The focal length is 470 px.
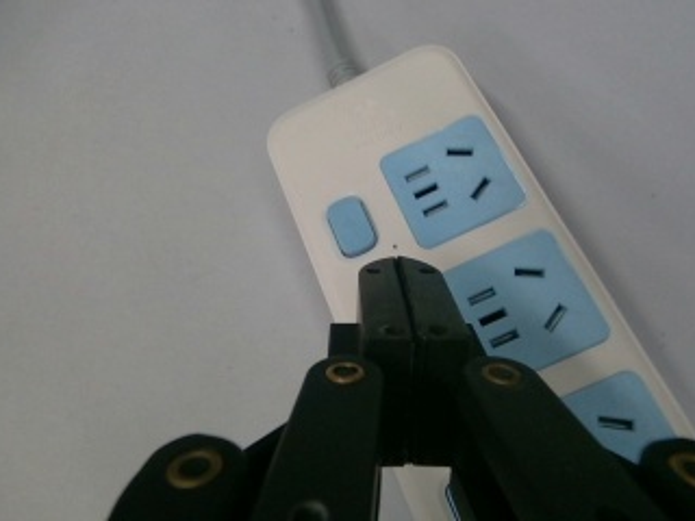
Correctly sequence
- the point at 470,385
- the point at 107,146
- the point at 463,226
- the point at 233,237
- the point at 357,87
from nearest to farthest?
the point at 470,385, the point at 463,226, the point at 357,87, the point at 233,237, the point at 107,146

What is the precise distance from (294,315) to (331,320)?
0.01 meters

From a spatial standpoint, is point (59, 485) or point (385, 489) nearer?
point (385, 489)

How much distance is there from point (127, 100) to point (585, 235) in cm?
20.3

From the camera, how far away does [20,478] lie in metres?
0.18

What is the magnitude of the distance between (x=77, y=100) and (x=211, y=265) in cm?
12.0

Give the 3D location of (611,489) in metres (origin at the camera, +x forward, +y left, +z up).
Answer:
(0.049, -0.028, -0.024)

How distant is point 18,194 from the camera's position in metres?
0.22

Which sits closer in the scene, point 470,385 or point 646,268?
point 470,385

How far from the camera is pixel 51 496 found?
0.563ft

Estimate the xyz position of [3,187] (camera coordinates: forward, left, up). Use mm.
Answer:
(222, 163, 35)

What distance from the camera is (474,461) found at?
0.07 meters

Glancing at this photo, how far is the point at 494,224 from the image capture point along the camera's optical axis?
133 millimetres

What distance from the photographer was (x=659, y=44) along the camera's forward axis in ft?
0.55

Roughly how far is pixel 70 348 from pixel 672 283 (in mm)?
218

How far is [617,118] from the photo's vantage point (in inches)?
6.44

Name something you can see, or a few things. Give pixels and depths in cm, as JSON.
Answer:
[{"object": "power strip", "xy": [452, 218], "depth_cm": 13.6}]

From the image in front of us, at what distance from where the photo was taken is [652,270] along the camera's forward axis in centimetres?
14.8
